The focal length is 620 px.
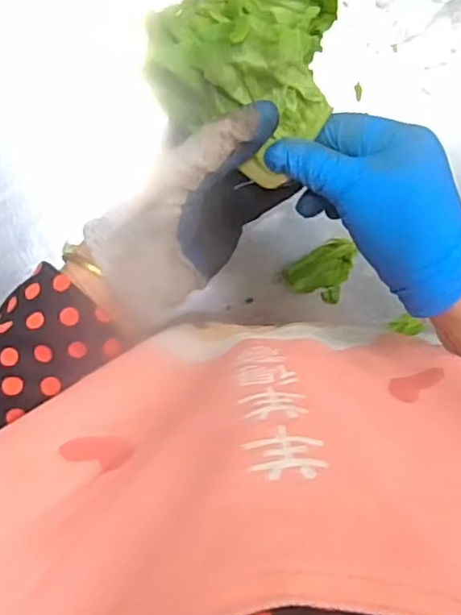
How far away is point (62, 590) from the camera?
7.63 inches

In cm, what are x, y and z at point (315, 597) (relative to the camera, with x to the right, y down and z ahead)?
(2.0, 6.5, 15.0)

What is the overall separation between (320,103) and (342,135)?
2.1 centimetres

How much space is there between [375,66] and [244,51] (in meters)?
0.256

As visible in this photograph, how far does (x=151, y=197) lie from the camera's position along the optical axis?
32.3 centimetres

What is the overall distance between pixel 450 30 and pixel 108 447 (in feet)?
1.495

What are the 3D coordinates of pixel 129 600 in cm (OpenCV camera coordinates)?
(-2.6, 7.5, 17.3)

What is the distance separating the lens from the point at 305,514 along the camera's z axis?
175 mm

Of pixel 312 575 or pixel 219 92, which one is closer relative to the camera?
pixel 312 575

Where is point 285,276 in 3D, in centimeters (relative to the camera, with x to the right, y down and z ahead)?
(4.7, -2.7, 52.4)

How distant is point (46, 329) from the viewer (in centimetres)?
33.1

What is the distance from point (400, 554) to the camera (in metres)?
0.173

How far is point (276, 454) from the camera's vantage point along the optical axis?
0.200m

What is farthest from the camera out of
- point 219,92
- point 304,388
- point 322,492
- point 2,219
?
point 2,219

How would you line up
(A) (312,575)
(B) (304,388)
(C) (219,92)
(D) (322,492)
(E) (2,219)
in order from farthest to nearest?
1. (E) (2,219)
2. (C) (219,92)
3. (B) (304,388)
4. (D) (322,492)
5. (A) (312,575)

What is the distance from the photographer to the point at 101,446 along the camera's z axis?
26.6 centimetres

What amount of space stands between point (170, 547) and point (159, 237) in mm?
180

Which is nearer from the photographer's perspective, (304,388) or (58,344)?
(304,388)

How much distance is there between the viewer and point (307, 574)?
15.4 centimetres

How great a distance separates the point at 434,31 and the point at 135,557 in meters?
0.494

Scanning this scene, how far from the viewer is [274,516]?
0.173 meters

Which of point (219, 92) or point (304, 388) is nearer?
point (304, 388)

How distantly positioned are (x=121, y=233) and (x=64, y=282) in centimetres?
3.9
